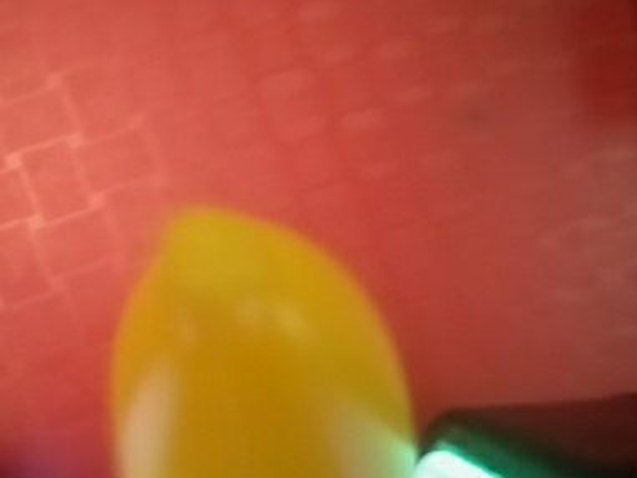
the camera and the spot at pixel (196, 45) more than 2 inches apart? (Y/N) Y.
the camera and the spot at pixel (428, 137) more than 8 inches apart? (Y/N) N.
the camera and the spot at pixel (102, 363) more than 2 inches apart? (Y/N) Y.
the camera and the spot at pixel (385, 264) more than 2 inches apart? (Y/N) Y.
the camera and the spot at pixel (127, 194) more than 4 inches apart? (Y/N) N.
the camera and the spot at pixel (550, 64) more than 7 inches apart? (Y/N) N.
